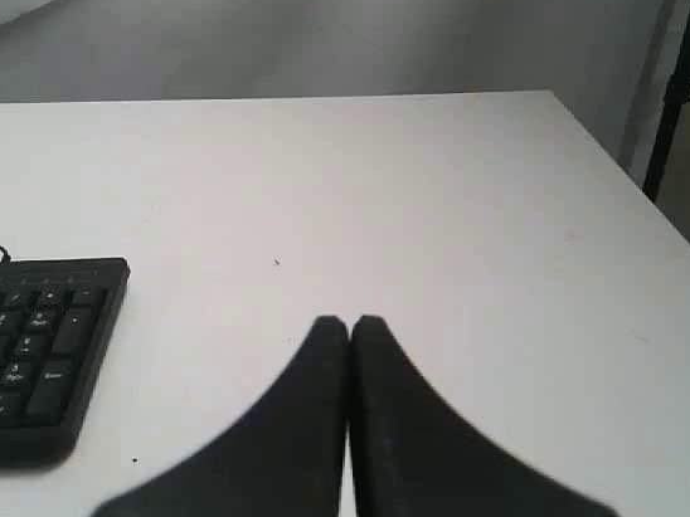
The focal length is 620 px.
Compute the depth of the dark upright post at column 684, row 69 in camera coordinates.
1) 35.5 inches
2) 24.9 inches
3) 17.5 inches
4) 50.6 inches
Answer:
1
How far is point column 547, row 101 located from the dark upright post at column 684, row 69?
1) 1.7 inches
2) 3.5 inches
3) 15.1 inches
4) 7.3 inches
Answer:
3
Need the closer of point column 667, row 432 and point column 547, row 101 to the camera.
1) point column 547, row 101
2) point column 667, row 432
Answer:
2
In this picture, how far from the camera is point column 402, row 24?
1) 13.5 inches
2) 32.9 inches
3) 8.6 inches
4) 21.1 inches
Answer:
2
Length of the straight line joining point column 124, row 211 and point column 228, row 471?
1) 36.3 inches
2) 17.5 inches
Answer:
2
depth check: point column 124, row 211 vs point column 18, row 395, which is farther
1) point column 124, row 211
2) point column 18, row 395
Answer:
1
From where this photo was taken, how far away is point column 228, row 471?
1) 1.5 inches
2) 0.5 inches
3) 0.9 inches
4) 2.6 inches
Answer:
4
